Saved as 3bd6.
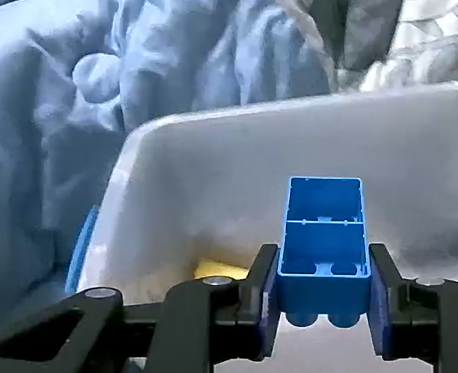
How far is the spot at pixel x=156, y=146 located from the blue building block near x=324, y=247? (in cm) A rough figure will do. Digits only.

23

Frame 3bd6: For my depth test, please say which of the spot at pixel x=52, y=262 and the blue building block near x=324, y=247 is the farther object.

spot at pixel x=52, y=262

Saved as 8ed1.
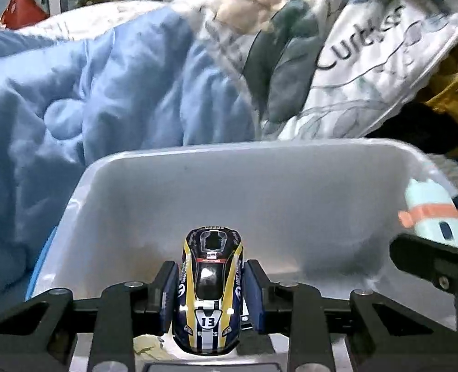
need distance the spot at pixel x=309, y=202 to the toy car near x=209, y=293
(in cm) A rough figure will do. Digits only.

19

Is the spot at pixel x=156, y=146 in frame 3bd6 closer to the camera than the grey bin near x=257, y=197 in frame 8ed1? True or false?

False

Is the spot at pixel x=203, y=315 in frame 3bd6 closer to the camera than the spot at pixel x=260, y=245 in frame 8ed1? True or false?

True

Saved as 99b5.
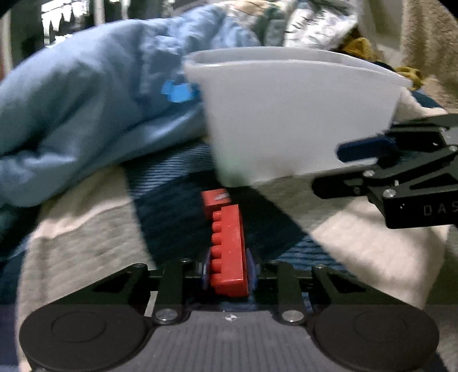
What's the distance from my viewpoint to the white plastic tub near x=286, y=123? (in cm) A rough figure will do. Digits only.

19

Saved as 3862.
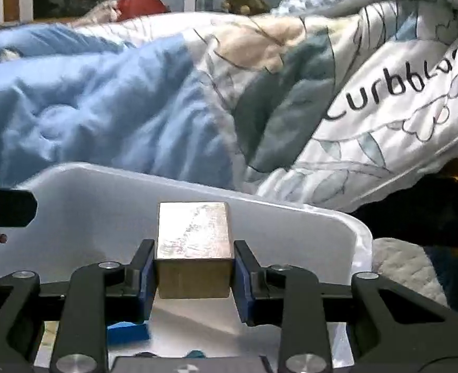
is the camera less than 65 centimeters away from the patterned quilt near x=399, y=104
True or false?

True

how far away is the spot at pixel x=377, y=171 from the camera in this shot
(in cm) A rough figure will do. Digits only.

31

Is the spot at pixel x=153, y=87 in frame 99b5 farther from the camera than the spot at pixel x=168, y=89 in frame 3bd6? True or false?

False

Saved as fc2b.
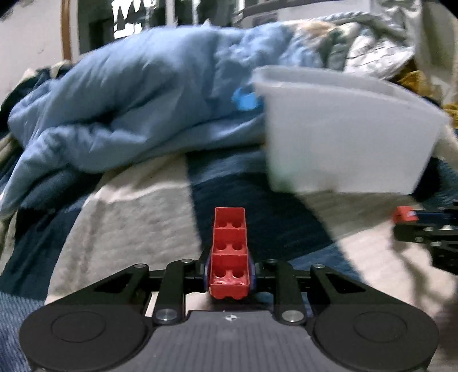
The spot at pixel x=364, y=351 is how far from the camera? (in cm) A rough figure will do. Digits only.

4

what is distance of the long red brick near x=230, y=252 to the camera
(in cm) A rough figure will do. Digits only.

14

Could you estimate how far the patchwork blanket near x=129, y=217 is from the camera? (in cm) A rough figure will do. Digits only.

23

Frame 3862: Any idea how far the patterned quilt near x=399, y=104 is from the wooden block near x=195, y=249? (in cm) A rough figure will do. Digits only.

27

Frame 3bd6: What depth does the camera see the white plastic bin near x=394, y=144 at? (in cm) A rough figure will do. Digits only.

36

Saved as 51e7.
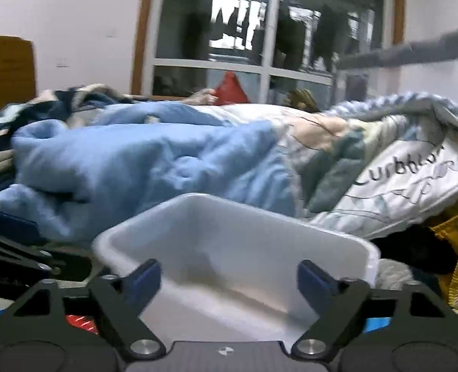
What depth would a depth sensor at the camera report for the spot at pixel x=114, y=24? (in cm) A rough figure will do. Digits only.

203

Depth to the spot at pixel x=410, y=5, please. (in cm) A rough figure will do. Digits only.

167

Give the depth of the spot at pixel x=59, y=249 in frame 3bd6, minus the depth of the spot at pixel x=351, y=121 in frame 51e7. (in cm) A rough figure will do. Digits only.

-6

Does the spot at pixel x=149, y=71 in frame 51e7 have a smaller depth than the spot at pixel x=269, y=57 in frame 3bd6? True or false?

False

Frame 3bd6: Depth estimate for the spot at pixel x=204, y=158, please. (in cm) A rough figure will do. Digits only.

37

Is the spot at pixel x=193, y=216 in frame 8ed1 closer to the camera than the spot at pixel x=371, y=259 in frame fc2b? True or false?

False

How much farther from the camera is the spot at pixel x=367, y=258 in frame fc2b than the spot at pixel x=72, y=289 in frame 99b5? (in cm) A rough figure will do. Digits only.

3

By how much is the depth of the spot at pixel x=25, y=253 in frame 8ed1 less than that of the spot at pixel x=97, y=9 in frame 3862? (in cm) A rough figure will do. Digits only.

122

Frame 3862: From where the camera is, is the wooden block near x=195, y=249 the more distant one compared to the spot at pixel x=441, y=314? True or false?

True

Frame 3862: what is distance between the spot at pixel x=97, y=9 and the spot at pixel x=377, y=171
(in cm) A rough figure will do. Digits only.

152

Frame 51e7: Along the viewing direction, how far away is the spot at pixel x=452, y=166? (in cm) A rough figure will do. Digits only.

31

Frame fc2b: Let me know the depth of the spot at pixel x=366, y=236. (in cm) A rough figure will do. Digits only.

20

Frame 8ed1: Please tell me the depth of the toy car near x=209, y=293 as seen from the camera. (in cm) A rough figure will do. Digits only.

13

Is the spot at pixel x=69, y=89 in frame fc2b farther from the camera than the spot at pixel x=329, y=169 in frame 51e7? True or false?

False

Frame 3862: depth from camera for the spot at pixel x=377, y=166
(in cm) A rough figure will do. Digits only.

31

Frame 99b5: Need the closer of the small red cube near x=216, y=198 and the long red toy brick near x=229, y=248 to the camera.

long red toy brick

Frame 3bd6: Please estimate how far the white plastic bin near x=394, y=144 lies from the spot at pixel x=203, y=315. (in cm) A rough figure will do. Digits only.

29

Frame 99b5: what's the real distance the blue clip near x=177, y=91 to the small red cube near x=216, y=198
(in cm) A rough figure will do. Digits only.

12

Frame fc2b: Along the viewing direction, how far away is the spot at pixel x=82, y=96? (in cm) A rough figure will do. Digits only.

22

